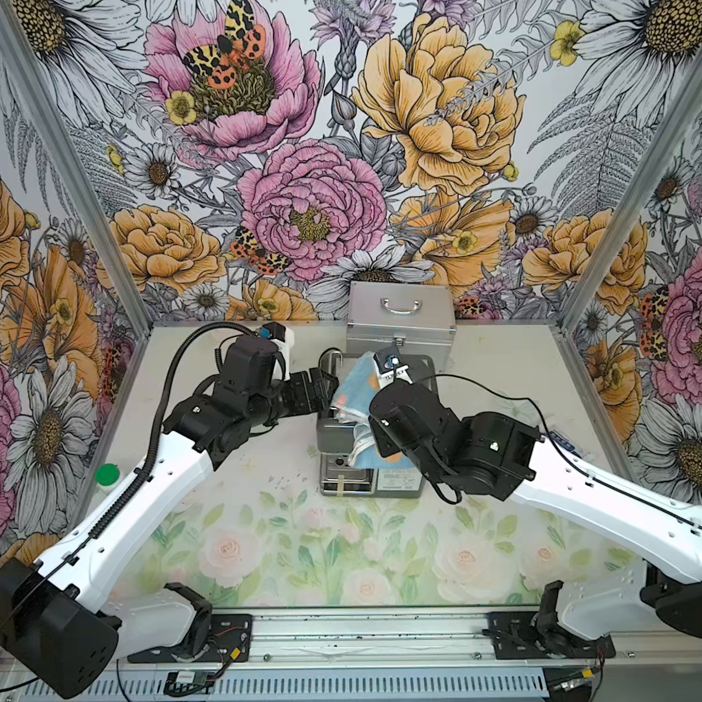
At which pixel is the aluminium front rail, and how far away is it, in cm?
(320, 643), 76.5 cm
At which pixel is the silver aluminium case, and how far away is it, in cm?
(407, 319), 104.3 cm
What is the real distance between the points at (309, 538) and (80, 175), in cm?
87.8
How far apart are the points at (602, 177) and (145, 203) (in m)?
1.00
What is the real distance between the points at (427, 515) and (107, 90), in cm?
102.0
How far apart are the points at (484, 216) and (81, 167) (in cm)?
88.0
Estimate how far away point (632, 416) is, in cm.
101.5
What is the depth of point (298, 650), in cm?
74.7
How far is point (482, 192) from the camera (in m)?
0.98
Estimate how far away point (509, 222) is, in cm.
103.5
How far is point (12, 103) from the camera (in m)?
0.77
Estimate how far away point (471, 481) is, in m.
0.46
